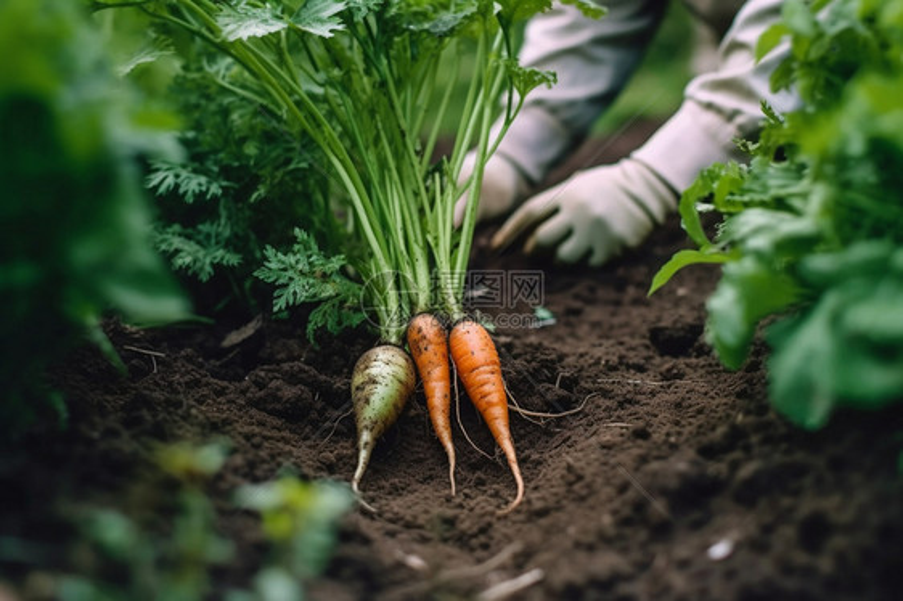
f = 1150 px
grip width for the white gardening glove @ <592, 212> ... 0.090 metres
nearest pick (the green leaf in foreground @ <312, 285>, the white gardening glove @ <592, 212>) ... the green leaf in foreground
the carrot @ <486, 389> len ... 0.152 metres
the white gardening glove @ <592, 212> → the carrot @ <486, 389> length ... 0.278 metres
